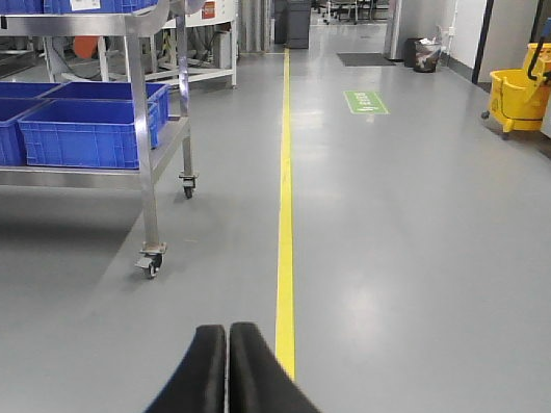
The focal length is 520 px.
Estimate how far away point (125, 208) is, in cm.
247.0
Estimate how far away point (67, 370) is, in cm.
147.5
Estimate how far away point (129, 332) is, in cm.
162.4
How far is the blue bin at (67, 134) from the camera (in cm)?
188.3
